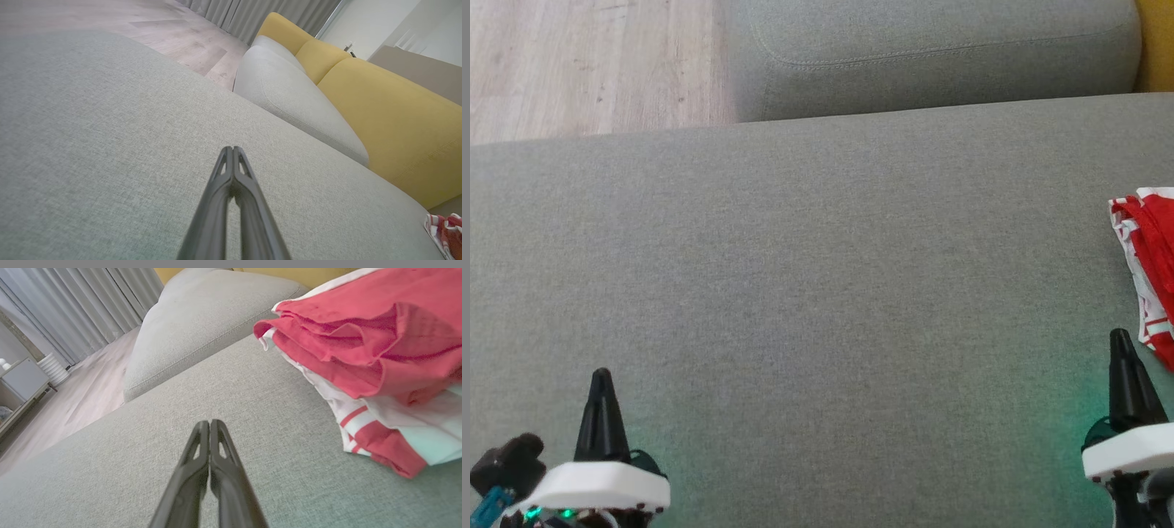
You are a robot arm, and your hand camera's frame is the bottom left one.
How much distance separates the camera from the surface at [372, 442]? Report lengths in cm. About 14.8 cm
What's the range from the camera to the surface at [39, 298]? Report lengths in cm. About 299.2 cm
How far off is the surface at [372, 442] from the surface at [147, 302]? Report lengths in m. About 3.626 m
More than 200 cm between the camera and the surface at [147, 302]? Yes
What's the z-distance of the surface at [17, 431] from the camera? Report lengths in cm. About 211.8 cm
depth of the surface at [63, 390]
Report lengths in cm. About 252.9 cm
